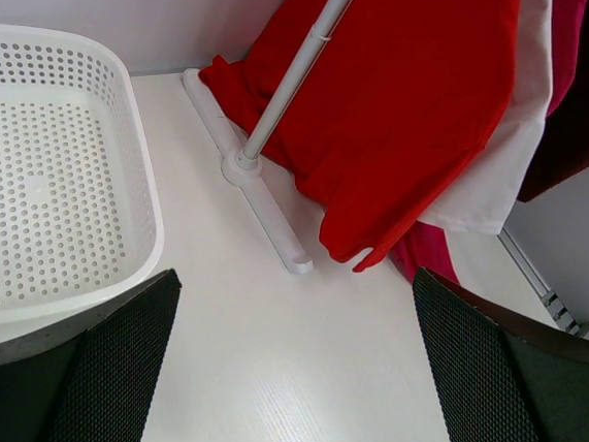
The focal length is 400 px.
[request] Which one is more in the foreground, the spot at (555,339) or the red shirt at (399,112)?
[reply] spot at (555,339)
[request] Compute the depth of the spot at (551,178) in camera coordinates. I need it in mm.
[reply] 590
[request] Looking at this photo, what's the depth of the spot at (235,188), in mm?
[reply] 602
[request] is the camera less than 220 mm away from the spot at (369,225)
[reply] Nope
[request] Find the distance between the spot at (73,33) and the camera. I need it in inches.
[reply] 20.1
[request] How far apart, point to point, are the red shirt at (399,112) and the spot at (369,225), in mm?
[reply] 127
